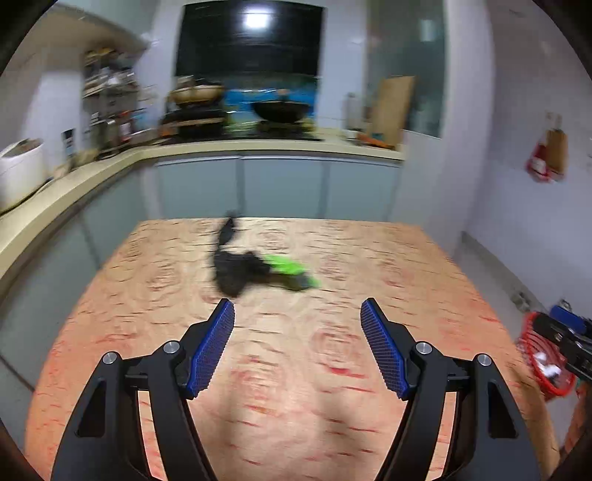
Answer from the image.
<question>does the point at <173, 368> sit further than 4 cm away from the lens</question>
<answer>Yes</answer>
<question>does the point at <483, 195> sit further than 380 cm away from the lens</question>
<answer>No</answer>
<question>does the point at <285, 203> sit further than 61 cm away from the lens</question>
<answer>Yes</answer>
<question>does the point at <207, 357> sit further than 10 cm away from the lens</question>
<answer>No</answer>
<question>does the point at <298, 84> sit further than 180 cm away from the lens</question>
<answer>No</answer>
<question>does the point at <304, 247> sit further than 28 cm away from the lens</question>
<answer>Yes</answer>
